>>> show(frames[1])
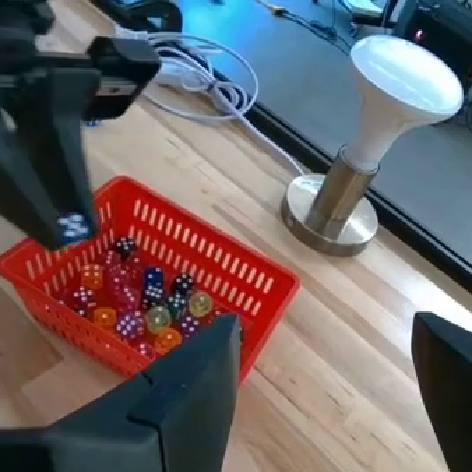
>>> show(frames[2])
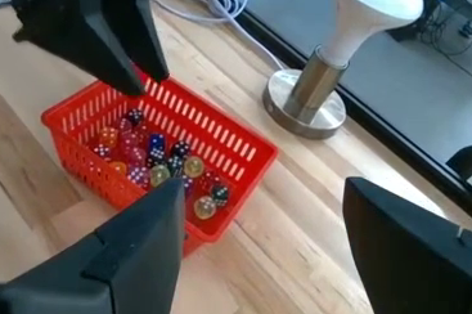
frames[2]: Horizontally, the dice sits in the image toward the left.
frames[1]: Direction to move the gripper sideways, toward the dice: left.
